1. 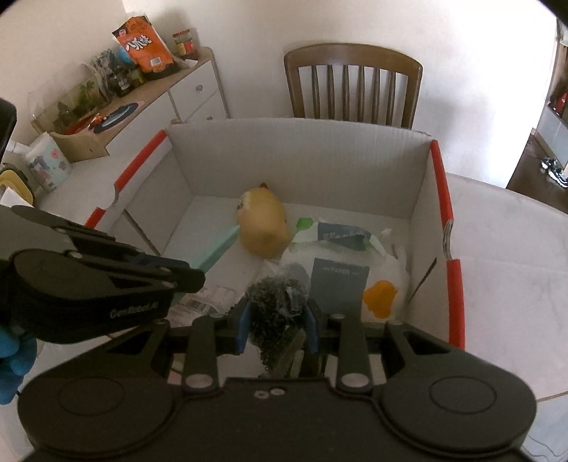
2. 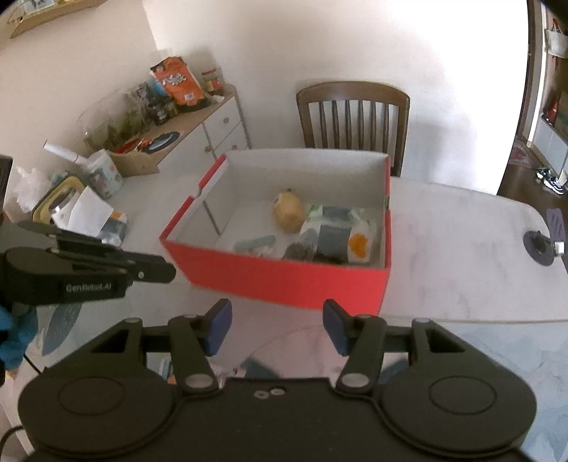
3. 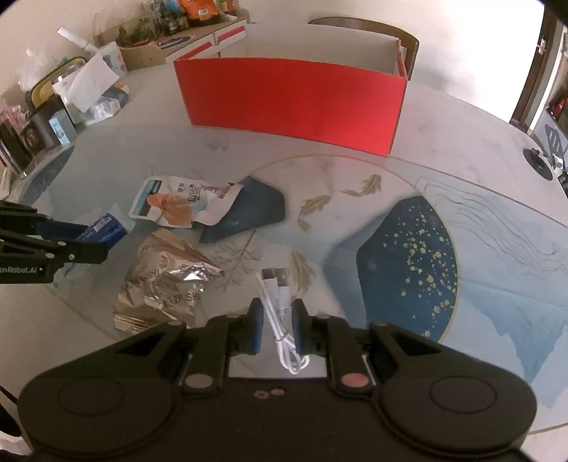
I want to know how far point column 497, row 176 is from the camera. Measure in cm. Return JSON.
{"answer_cm": 27.3}
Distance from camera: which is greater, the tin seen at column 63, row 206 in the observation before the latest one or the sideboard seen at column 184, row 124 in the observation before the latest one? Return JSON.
{"answer": "sideboard"}
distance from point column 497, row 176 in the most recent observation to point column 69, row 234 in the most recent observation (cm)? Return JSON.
{"answer_cm": 51.8}
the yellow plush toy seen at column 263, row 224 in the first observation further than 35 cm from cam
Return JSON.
{"answer": false}
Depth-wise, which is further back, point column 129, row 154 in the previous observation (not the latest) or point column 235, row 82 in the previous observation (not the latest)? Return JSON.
{"answer": "point column 235, row 82 in the previous observation (not the latest)"}
